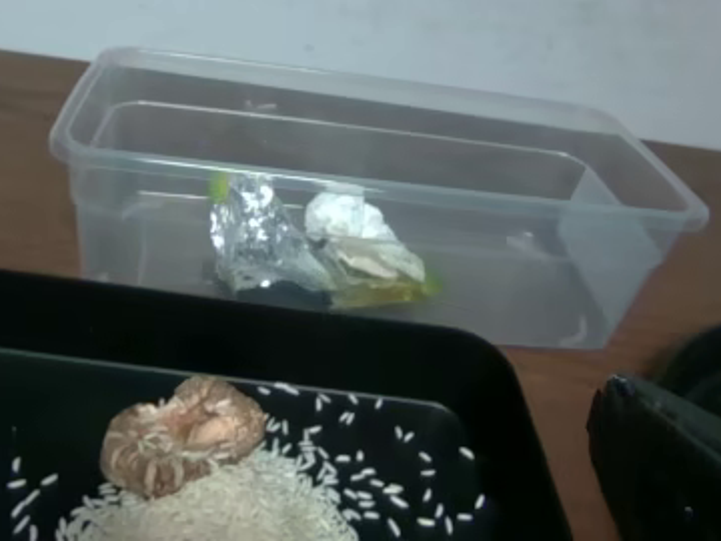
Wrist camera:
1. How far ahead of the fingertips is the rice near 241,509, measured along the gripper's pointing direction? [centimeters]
The rice near 241,509: 9.4 cm.
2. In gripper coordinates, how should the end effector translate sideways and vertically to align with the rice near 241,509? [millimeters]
It's 17 mm left and 146 mm down in the gripper's frame.
